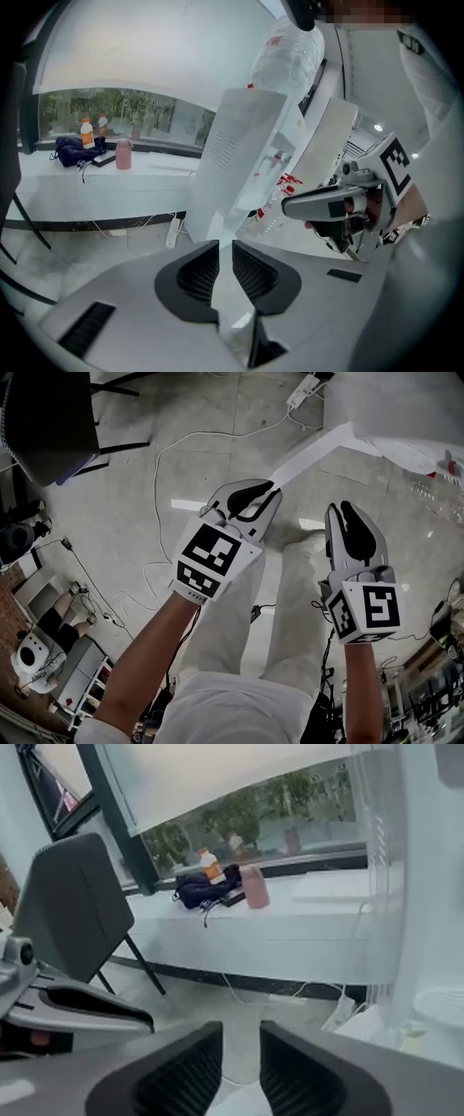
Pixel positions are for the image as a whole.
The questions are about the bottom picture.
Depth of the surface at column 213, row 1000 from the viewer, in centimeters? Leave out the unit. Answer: 96.0
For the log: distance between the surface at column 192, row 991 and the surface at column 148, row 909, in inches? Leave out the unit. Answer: 18.1
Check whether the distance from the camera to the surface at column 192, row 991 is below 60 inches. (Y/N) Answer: Y
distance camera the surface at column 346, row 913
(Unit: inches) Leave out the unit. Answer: 20.5
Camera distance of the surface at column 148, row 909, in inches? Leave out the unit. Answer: 41.7
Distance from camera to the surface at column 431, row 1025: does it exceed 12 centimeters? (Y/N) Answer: Y
